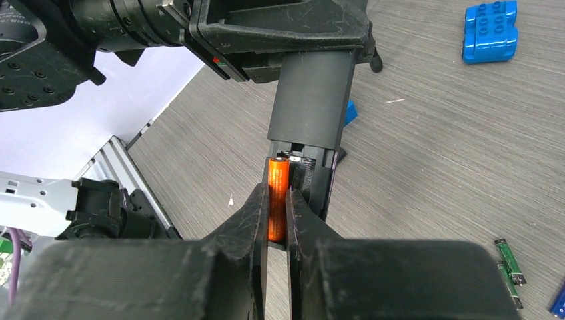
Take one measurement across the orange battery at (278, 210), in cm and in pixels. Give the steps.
True span ≈ 4.1 cm
Endpoints: (278, 157), (278, 241)
Span in the image = 241 - 157 = 84 px
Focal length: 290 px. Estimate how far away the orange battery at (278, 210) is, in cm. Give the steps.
Distance = focal length * true span / span in the image = 290 * 4.1 / 84 = 14.2 cm
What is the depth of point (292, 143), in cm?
14.3
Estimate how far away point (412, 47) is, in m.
0.441
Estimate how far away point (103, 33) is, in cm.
19.6
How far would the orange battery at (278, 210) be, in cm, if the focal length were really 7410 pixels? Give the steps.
Distance = focal length * true span / span in the image = 7410 * 4.1 / 84 = 361.7 cm
